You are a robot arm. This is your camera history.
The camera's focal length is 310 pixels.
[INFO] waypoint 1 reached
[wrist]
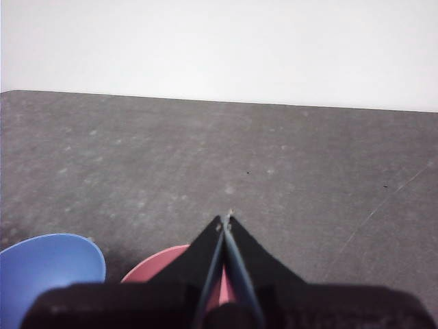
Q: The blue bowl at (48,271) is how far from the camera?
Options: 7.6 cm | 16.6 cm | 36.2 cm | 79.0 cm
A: 36.2 cm
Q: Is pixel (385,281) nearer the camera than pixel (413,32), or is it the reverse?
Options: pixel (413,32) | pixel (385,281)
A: pixel (385,281)
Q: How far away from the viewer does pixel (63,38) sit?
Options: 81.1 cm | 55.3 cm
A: 81.1 cm
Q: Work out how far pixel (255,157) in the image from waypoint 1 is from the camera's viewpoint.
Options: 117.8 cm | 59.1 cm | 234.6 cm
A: 59.1 cm
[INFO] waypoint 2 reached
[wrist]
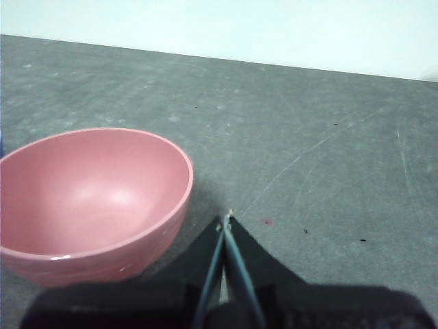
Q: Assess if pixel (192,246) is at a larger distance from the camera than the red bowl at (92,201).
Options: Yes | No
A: No
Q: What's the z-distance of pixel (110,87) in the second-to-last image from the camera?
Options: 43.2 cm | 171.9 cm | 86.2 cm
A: 86.2 cm
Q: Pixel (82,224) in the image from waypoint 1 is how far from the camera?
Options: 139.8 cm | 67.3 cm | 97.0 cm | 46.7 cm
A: 46.7 cm
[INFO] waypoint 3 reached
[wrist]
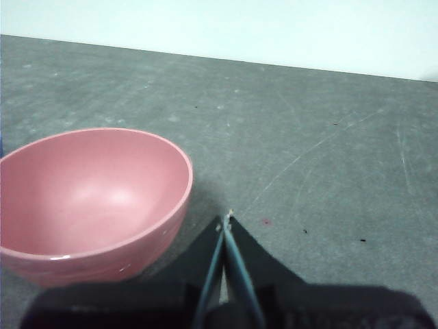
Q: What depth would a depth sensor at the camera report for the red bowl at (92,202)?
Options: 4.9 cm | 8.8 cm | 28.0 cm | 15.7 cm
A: 28.0 cm
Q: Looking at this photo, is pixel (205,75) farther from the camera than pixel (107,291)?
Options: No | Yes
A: Yes
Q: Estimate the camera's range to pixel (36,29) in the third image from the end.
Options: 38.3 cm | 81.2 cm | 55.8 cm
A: 81.2 cm
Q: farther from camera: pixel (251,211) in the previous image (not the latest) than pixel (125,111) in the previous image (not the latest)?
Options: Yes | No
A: No
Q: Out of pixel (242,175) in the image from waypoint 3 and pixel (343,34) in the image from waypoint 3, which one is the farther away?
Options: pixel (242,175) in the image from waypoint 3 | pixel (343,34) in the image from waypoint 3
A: pixel (343,34) in the image from waypoint 3
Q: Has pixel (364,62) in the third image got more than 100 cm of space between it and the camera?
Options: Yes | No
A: No
